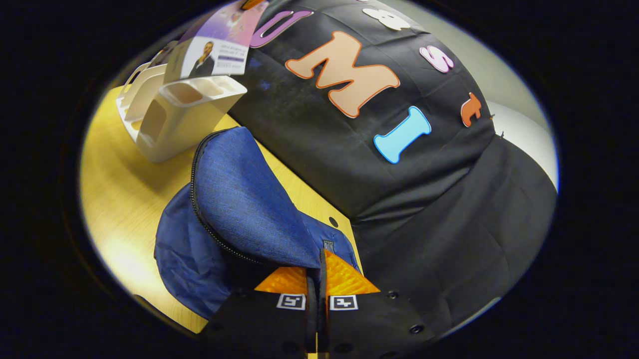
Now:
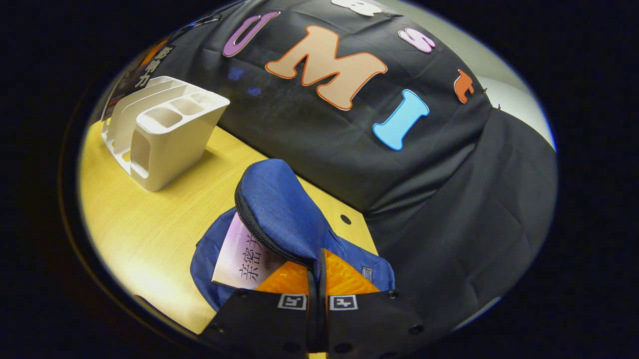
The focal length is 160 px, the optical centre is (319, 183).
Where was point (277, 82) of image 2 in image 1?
[293, 80]
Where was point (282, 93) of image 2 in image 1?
[295, 91]
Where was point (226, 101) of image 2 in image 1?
[244, 90]
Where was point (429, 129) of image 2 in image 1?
[427, 147]
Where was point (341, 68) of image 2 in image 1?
[356, 77]
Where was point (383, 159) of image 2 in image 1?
[378, 170]
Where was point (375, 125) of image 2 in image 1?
[377, 137]
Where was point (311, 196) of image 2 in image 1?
[304, 194]
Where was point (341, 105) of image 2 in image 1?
[349, 112]
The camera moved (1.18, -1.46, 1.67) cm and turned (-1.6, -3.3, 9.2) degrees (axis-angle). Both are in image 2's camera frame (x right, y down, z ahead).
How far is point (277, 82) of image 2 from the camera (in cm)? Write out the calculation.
In image 1: (293, 80)
Lens distortion: too large to triangulate
Estimated depth ≈ 44.8 cm
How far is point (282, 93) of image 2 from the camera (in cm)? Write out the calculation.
In image 1: (295, 91)
Lens distortion: too large to triangulate
Estimated depth ≈ 47.3 cm
